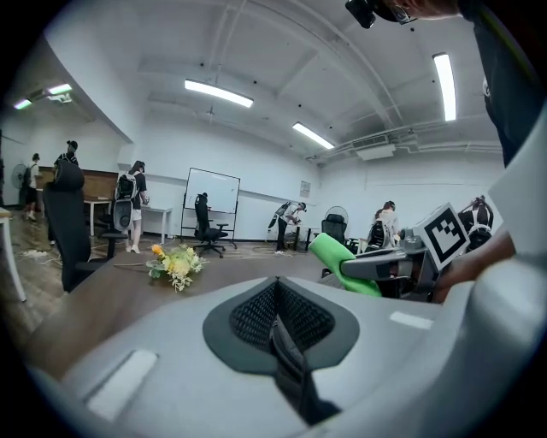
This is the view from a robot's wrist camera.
- Which is closer to the camera if you compare the spot at column 228, row 148 and the spot at column 314, row 191?
A: the spot at column 314, row 191
B: the spot at column 228, row 148
- B
- what depth is the spot at column 285, row 123 at
A: 2.78 meters
B: 6.42 meters
C: 1.83 meters
D: 4.23 meters
- A
- Checking: how far is the spot at column 228, row 148 from the spot at column 314, row 191?
A: 3.11 meters
B: 6.34 meters
- A
- Where along the depth axis is the spot at column 330, row 119, counting from the camera?
A: 1.15 meters
B: 10.90 meters
C: 2.44 meters
D: 5.15 meters
- C
